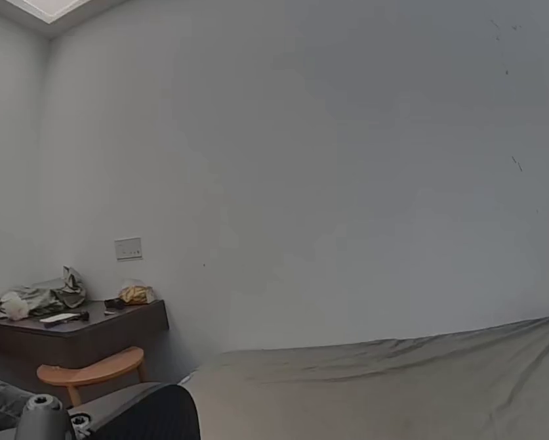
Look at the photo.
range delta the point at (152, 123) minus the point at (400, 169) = 0.4 meters.
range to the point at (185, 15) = 1.7 meters.
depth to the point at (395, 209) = 1.4 meters.
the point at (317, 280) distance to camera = 1.5 meters.
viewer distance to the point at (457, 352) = 1.1 meters.
